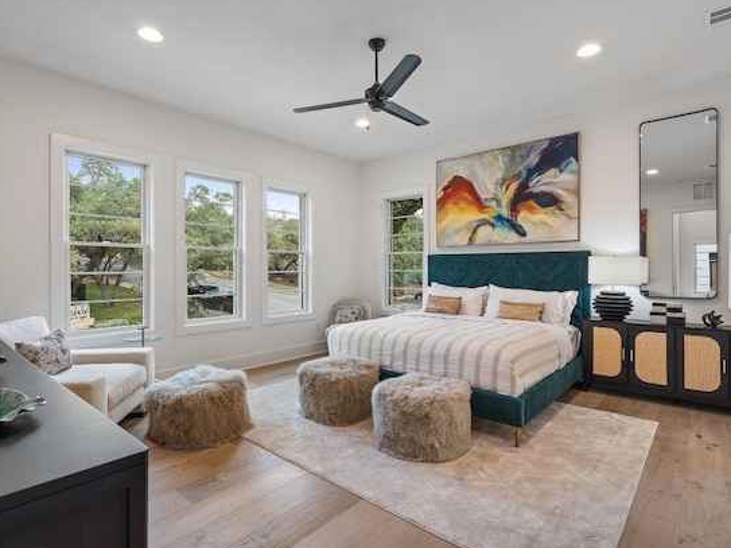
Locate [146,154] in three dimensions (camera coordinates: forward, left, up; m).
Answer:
(4.05, 2.26, 1.23)

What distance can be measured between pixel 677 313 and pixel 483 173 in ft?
8.42

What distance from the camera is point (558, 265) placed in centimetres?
450

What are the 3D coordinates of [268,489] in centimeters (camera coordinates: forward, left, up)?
(227, 56, -123)

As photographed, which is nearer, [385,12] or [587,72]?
[385,12]

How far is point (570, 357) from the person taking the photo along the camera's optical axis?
3787mm

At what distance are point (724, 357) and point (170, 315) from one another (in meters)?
5.19

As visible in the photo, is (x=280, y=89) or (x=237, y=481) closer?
(x=237, y=481)

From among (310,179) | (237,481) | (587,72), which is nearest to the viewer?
(237,481)

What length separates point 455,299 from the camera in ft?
15.6

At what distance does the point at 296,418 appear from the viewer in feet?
10.8

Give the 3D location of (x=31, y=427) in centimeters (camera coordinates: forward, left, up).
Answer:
(84, 71, -33)

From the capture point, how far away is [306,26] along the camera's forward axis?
9.27ft

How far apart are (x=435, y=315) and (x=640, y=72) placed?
118 inches

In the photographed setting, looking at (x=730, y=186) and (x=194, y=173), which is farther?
(x=194, y=173)

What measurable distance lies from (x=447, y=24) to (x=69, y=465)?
3.20 metres

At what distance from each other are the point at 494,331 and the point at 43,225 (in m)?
4.06

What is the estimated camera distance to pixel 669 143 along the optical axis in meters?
3.94

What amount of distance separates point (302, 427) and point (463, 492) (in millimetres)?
1357

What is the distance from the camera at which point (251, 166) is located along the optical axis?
498 centimetres

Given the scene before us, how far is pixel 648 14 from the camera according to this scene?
270 cm

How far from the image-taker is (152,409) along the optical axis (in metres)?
2.80

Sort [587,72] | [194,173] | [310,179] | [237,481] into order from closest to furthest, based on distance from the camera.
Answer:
[237,481]
[587,72]
[194,173]
[310,179]
